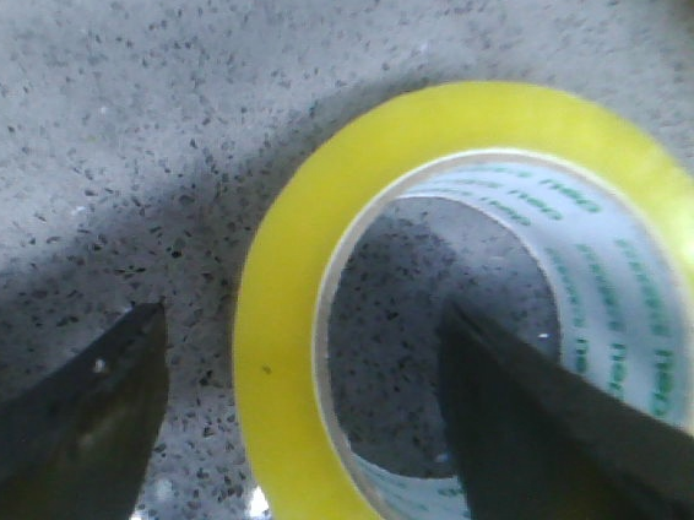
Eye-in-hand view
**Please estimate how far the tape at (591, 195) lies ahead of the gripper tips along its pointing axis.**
24 millimetres

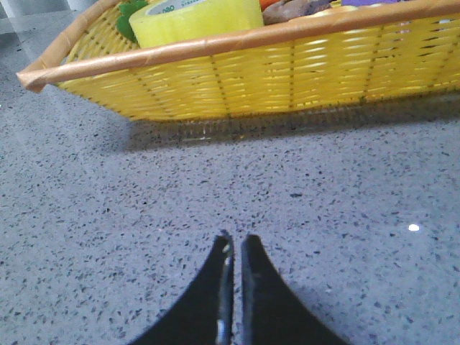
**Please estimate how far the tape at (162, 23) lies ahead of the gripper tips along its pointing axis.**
191 millimetres

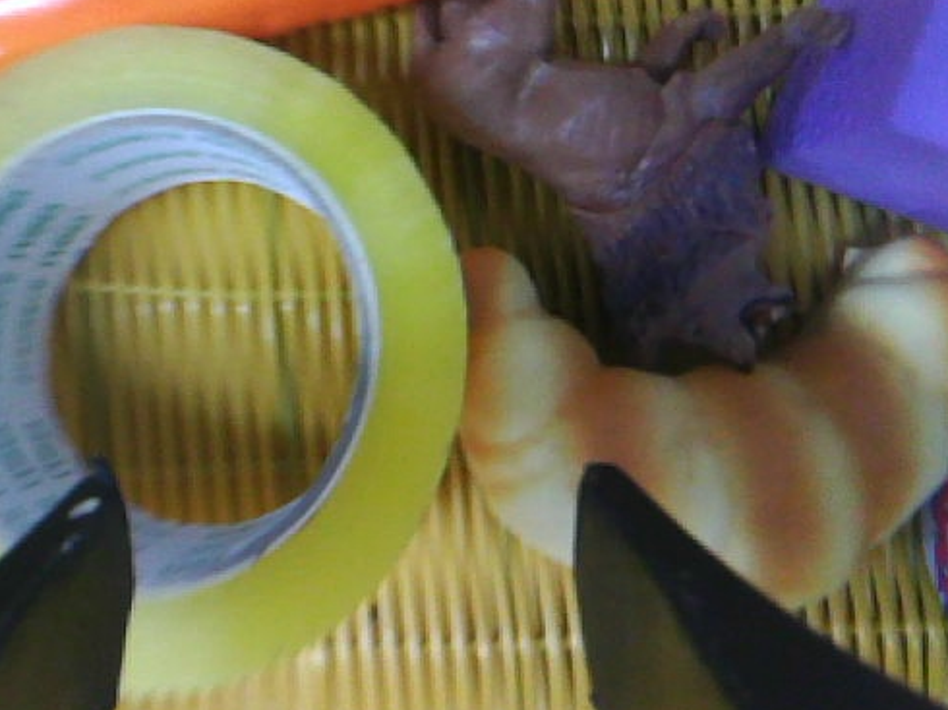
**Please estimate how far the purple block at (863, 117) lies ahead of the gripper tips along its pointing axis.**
81 millimetres

